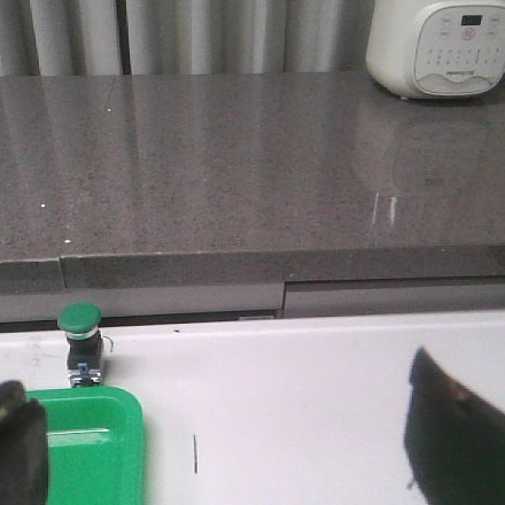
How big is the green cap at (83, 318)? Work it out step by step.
Physical size: about 3.8 cm
Edges: (57, 318), (100, 318)
Size in the image = 100 - 57 = 43 px
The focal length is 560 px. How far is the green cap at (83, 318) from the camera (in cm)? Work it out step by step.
Depth = focal length * physical size / size in the image = 560 * 3.8 / 43 = 49.5 cm
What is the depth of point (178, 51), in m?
1.090
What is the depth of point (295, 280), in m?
0.596
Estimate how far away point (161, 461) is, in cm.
46.5
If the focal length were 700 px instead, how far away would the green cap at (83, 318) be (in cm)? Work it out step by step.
Depth = focal length * physical size / size in the image = 700 * 3.8 / 43 = 61.9 cm
